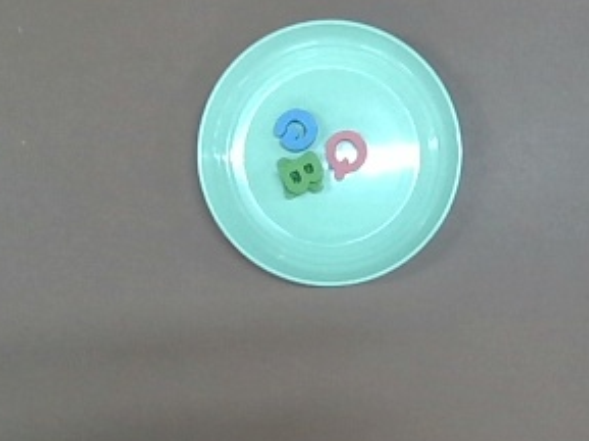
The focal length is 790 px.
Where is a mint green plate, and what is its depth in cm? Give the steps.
Pixel: (341, 233)
Endpoints: (198, 153), (461, 153)
Span in the image = 461 − 198 = 263 px
Physical span ≈ 19.8 cm
Depth = focal length × physical span ÷ span in the image = 790 × 19.8 ÷ 263 = 59.5 cm
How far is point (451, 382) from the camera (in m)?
0.619
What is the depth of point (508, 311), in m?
0.617
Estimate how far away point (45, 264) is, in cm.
62.1
